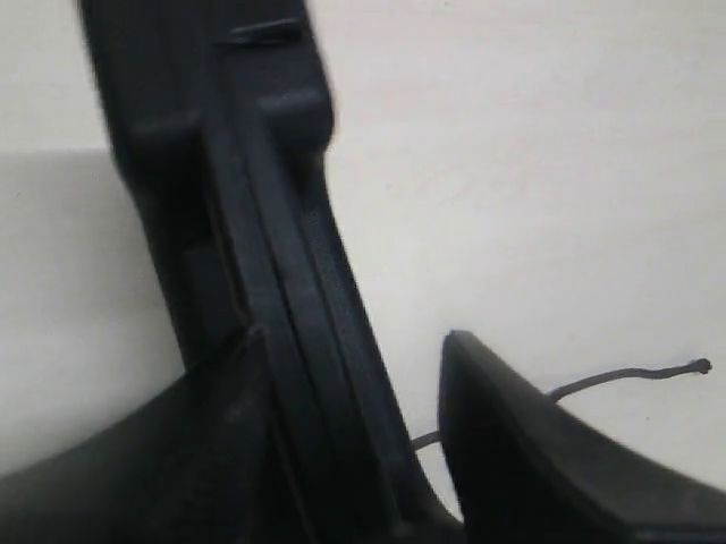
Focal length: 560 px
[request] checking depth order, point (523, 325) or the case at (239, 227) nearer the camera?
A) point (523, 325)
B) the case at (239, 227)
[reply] B) the case at (239, 227)
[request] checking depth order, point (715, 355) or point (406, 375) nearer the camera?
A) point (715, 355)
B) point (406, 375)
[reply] B) point (406, 375)
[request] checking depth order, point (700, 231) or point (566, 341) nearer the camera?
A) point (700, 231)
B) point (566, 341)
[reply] B) point (566, 341)
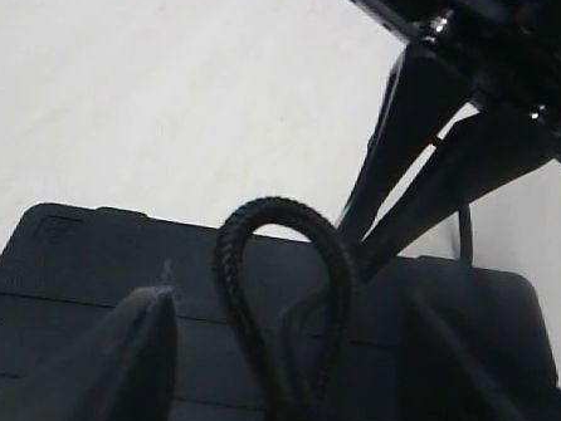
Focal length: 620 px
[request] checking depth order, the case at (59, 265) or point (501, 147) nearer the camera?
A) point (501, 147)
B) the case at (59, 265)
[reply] A) point (501, 147)
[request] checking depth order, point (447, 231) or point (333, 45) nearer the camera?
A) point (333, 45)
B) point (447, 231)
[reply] B) point (447, 231)
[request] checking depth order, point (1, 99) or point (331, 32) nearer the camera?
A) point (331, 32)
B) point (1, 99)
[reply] B) point (1, 99)
